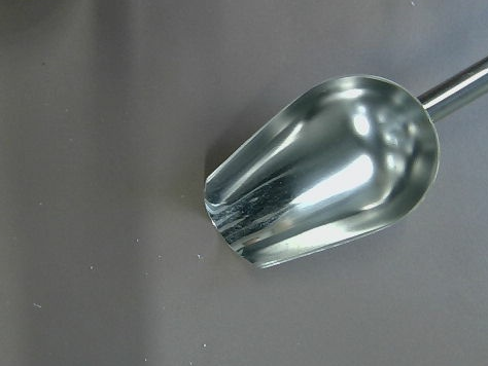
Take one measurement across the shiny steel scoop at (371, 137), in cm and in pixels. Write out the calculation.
Real size: about 9.1 cm
Opposite edges: (350, 76), (400, 218)
Size in the image = sqrt((400 - 350)^2 + (218 - 76)^2) = 151 px
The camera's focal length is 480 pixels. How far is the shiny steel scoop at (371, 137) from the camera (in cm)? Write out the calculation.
Distance = focal length * real size / size in the image = 480 * 9.1 / 151 = 28.9 cm
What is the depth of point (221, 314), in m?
0.330
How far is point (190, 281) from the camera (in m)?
0.329
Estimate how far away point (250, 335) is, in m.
0.330
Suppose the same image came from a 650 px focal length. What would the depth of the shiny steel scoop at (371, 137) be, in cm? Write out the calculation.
Distance = focal length * real size / size in the image = 650 * 9.1 / 151 = 39.2 cm
